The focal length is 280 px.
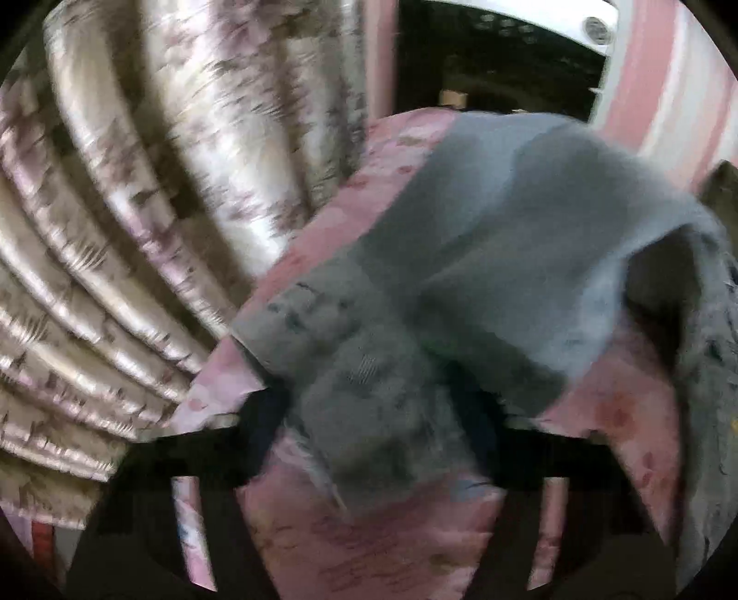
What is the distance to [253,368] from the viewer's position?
0.388ft

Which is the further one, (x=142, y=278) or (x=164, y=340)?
(x=164, y=340)

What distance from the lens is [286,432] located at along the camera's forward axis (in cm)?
10.9

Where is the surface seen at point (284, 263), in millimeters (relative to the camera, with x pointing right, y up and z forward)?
(-51, 19, 166)

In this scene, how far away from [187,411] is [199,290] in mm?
238

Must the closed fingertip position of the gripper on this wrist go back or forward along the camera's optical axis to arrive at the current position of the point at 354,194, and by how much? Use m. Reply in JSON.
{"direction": "forward", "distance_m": 0.072}

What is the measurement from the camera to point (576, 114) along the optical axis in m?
0.313

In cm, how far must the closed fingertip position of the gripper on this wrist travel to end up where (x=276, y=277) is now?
7.6

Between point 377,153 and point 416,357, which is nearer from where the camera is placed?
point 416,357

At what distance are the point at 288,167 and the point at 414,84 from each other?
0.283 meters

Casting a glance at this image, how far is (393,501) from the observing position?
0.306ft

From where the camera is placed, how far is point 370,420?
109 millimetres

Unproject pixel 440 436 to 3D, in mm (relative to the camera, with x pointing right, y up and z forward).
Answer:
(30, -59, 106)

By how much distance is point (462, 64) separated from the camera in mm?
332

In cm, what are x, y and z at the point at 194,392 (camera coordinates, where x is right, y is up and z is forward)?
(-8.8, -4.9, 11.9)

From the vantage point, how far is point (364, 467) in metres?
0.099

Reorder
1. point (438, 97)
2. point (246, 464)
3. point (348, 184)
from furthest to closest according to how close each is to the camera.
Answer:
point (438, 97) → point (348, 184) → point (246, 464)

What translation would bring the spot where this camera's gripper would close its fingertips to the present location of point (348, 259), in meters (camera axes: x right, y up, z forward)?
(-0.010, 0.054, 0.022)

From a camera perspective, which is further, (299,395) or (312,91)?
(312,91)

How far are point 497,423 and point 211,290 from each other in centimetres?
35.9

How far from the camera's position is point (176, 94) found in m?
0.183

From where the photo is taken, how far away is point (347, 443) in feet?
0.341

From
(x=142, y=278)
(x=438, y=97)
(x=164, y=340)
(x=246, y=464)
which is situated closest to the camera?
(x=246, y=464)

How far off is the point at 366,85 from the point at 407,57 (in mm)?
376

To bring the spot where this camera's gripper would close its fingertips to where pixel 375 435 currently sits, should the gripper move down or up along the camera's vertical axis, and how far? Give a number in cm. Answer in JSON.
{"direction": "down", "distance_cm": 2.2}

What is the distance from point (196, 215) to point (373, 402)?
381 mm

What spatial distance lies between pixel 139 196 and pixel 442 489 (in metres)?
0.310
